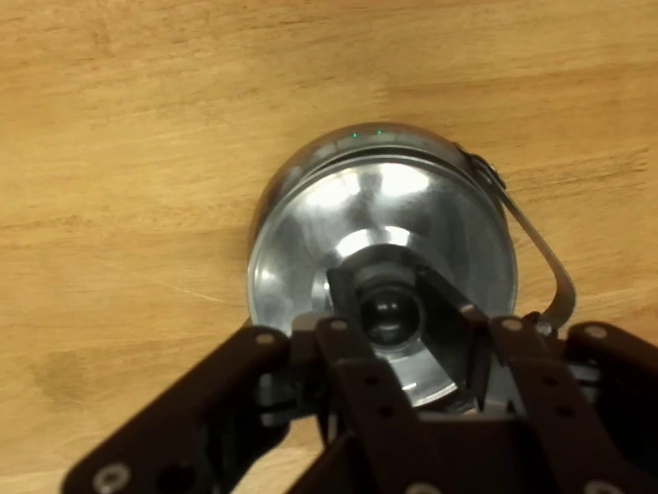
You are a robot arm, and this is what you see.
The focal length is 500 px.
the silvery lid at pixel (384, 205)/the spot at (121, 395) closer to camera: the silvery lid at pixel (384, 205)
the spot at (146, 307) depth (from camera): 27.9 cm
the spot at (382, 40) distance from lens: 25.0 cm
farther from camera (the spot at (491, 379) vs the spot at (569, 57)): the spot at (569, 57)
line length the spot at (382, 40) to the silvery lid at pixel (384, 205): 11.9 cm
